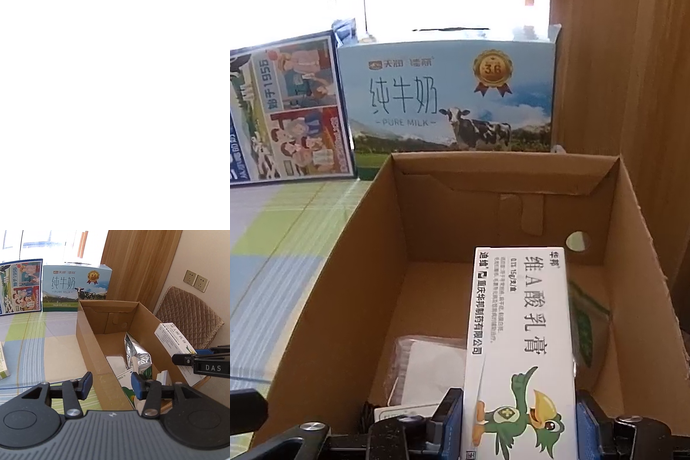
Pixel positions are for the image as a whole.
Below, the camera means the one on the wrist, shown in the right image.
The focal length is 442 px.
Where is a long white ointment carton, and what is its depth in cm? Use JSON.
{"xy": [519, 358], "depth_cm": 14.0}
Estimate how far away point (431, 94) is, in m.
0.492
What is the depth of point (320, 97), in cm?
50.0
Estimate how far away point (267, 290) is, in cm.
43.1
